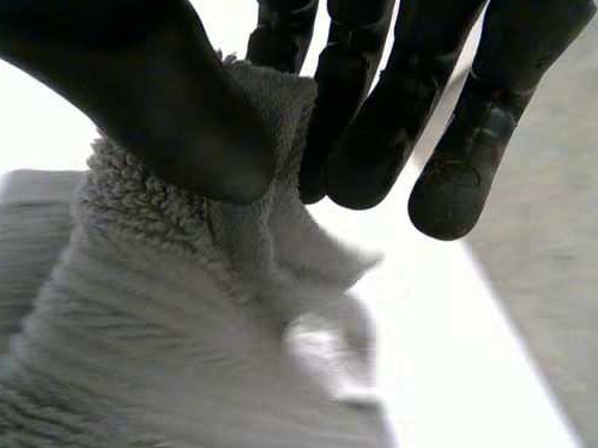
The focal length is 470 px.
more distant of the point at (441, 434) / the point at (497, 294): point at (497, 294)
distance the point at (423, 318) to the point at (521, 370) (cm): 19.0
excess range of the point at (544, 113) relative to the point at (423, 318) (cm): 24.5
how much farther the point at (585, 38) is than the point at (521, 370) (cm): 14.1
